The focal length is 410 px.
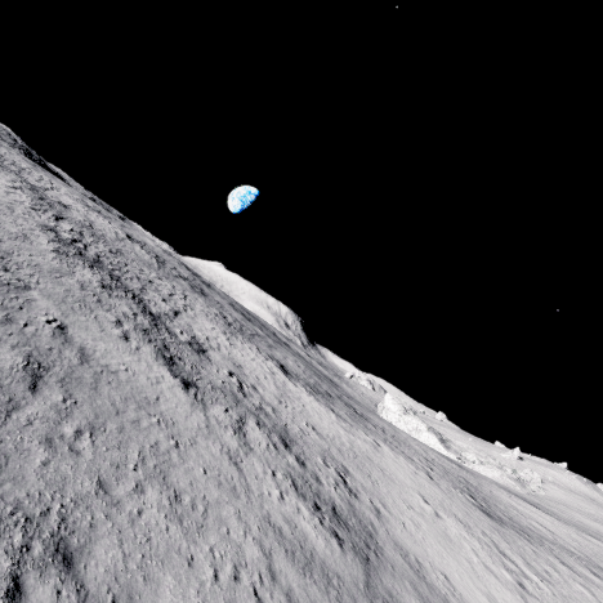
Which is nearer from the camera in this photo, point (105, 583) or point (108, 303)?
point (105, 583)

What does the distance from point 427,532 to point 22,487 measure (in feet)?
65.0

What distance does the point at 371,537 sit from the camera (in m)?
17.9

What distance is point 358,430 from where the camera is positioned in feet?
115

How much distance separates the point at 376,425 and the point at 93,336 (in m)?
33.7

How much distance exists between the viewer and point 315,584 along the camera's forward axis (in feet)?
42.1

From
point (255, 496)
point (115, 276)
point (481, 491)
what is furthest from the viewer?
point (481, 491)

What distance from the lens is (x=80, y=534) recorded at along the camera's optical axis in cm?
878

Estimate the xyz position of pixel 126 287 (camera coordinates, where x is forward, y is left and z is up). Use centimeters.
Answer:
(2802, 1226, 98)

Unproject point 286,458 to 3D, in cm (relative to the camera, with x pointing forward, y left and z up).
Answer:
(1964, 77, -713)

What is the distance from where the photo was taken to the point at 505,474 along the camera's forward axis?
6736 centimetres

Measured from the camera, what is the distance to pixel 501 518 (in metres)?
34.5

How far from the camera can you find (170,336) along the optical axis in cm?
2458

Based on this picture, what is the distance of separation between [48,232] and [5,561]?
25029mm

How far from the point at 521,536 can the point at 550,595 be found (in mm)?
8424

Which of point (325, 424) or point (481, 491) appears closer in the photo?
point (325, 424)

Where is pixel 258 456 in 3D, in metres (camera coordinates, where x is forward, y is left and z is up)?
(17.75, 1.88, -6.43)

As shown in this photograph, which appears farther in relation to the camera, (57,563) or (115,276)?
(115,276)

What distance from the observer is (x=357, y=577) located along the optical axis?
14.6 m

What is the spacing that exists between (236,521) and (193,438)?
142 inches

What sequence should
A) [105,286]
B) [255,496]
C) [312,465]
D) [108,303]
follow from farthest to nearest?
[105,286] > [108,303] > [312,465] > [255,496]

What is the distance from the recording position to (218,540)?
11.6 m

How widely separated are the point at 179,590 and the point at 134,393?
24.7 ft
